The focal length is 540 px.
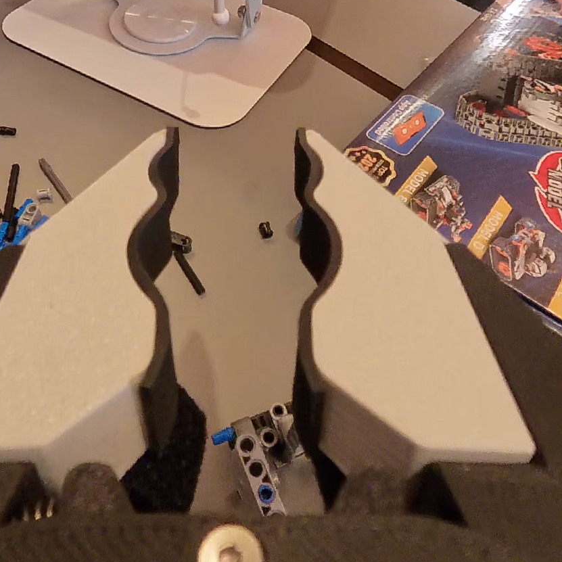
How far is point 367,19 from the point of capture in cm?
47.3

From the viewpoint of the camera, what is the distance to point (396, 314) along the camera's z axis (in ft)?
0.274

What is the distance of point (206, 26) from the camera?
42.6cm

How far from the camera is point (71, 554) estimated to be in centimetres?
5.4

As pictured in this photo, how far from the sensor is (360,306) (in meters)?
0.085

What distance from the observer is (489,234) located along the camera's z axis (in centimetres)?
28.0

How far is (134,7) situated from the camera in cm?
41.9

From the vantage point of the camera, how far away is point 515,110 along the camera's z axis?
333mm
